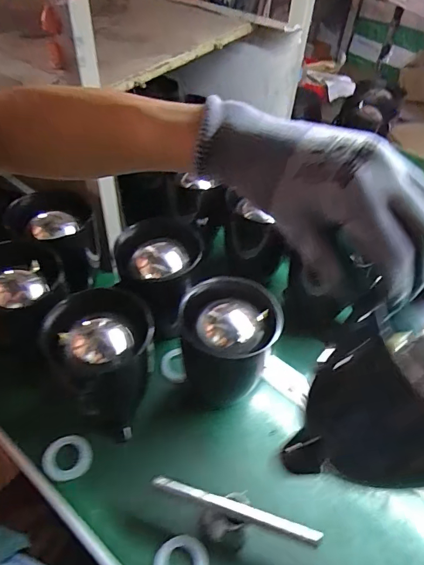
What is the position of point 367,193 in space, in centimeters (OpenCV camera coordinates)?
(8.2, -4.7, 21.3)

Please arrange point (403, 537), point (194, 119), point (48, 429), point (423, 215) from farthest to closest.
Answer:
point (48, 429), point (403, 537), point (194, 119), point (423, 215)

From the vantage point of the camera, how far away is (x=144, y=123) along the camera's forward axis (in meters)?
0.27

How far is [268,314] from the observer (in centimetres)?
54.3

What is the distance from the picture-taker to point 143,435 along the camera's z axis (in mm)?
612

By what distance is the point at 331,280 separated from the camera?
272mm

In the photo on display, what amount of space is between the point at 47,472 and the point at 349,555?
0.41 m

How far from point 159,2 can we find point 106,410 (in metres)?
0.98

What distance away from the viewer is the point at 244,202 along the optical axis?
2.305ft

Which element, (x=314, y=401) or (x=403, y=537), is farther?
(x=403, y=537)

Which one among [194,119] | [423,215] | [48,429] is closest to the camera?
[423,215]

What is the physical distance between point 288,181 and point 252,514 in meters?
0.41

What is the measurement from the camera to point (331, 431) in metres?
0.34

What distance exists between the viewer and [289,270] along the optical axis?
0.79 metres

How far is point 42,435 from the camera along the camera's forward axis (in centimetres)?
59.2

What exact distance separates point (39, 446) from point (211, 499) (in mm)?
272

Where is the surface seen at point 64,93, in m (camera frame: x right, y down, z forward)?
(-0.106, -0.136, 0.293)

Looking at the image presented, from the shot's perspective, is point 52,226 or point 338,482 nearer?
point 338,482

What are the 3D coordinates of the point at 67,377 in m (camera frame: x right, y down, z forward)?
(-0.205, 0.135, 0.576)

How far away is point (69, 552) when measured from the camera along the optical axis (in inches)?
22.28

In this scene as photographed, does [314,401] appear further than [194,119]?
Yes

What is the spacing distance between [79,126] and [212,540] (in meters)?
0.50

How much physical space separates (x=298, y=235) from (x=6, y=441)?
1.728ft
